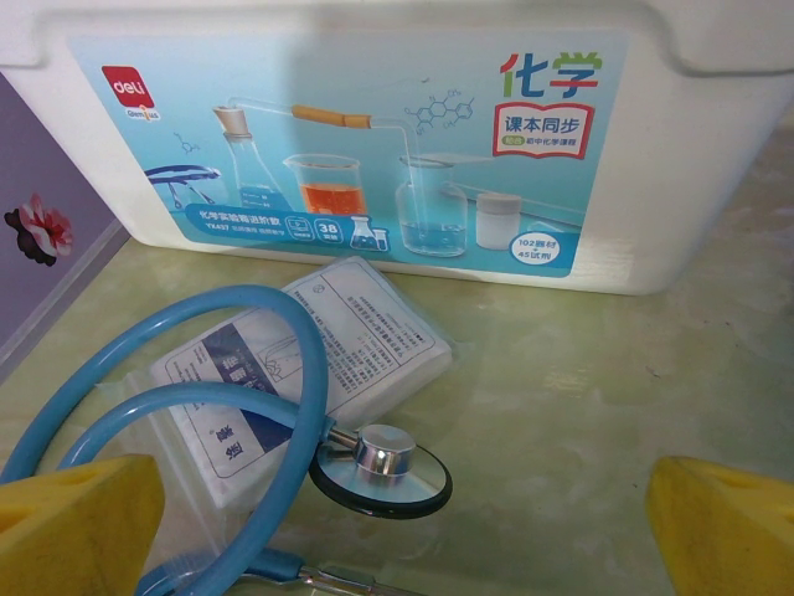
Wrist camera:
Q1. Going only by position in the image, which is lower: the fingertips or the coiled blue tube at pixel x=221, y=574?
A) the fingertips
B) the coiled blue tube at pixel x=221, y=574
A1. B

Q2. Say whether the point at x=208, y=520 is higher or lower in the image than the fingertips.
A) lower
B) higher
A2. A

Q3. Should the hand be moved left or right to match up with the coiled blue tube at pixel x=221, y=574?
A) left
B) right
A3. A

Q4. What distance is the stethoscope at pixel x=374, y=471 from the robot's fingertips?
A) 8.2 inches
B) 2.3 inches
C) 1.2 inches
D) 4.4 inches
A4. B

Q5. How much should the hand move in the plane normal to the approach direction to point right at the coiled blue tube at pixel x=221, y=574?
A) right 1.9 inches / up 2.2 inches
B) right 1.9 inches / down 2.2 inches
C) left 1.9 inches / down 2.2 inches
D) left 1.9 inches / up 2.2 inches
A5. C

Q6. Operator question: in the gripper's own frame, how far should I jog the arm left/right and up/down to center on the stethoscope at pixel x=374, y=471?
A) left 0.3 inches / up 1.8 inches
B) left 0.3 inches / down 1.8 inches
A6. B

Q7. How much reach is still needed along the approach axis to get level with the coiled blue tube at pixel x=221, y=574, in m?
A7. 0.008 metres

